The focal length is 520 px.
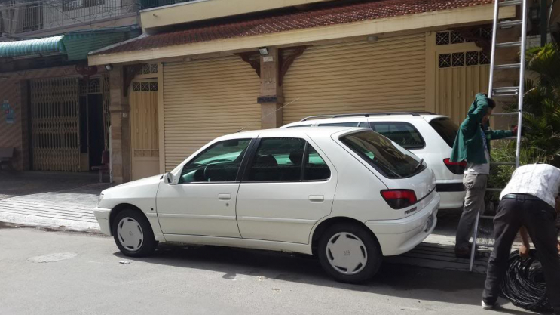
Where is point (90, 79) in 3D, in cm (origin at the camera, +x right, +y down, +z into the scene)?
(-619, -253, 1685)

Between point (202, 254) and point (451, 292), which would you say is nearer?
point (451, 292)

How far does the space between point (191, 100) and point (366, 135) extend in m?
7.92

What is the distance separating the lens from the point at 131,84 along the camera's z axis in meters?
13.9

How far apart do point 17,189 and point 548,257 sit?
543 inches

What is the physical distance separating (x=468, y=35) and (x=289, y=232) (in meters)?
5.77

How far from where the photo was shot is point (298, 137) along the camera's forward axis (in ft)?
19.1

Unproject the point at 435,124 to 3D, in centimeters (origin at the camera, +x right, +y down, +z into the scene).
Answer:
(224, -48, 744)

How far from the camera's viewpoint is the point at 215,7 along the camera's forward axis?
517 inches

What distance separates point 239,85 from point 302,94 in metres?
1.74

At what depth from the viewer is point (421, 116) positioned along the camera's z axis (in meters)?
7.51

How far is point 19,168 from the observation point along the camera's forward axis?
59.1 ft

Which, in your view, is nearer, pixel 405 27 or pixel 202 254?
pixel 202 254

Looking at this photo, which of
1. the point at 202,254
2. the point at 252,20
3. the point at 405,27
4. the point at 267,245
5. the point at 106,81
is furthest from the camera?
the point at 106,81

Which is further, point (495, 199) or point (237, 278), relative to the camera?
point (495, 199)

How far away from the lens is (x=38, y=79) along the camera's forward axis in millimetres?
17952

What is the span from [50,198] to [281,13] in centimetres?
706

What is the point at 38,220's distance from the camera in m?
9.88

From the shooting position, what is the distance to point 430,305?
15.9 ft

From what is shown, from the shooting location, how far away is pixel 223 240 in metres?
6.13

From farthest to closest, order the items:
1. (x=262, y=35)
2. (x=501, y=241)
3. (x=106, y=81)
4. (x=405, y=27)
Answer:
(x=106, y=81)
(x=262, y=35)
(x=405, y=27)
(x=501, y=241)

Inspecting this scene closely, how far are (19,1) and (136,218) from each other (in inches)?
539

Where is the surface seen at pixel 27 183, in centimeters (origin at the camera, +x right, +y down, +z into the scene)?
(-745, 78, 1526)
